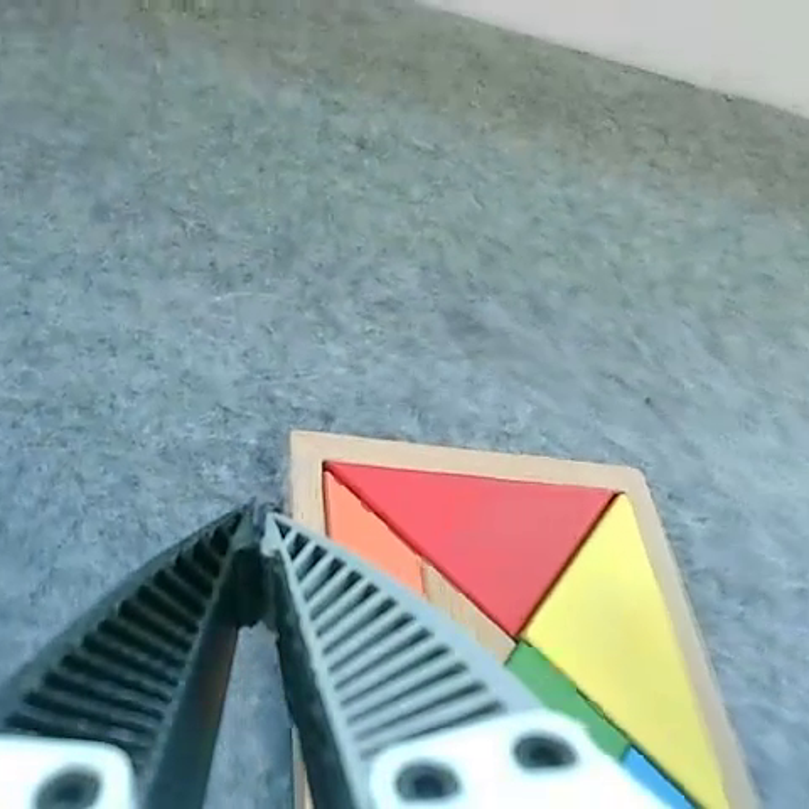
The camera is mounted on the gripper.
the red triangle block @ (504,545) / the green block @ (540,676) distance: 3.6 centimeters.
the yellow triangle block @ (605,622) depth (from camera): 21.3 centimeters.
